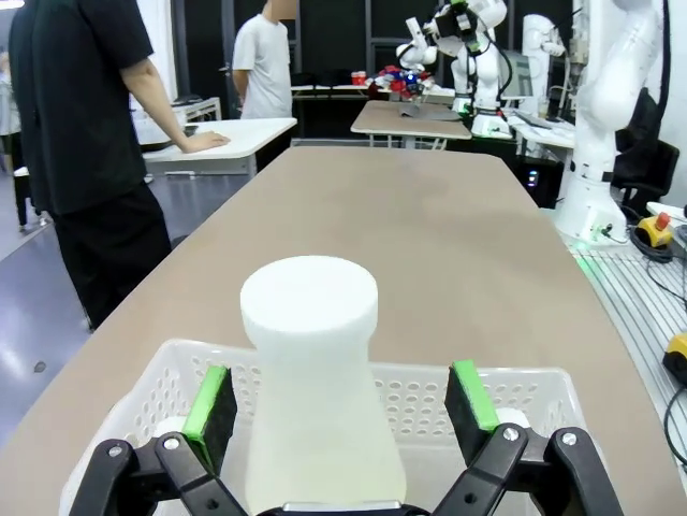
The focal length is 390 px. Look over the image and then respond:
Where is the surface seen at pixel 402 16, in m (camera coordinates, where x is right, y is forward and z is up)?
(0.729, 3.996, 3.031)

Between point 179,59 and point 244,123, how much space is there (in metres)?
4.612

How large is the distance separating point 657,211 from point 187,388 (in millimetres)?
1335

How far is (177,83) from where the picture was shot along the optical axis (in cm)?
505.4

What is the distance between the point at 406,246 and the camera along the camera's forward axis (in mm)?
541

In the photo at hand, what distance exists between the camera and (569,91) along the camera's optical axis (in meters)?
3.870

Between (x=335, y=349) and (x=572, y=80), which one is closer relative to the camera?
(x=335, y=349)

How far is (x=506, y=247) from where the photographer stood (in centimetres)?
53.7

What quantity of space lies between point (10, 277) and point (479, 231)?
121.97 inches

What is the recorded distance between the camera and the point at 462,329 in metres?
0.383

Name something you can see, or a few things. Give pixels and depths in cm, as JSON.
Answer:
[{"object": "flask", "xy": [313, 414], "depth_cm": 13.4}, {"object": "basket", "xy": [538, 388], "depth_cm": 22.9}]

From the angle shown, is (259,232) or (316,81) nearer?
(259,232)

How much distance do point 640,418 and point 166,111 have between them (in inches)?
47.07

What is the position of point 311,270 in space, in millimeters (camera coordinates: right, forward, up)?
(-12, 153, -1)

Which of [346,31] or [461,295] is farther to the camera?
[346,31]

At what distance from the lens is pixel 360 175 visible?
83.0 cm

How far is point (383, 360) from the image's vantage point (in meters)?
0.347

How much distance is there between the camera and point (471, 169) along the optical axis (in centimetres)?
87.4
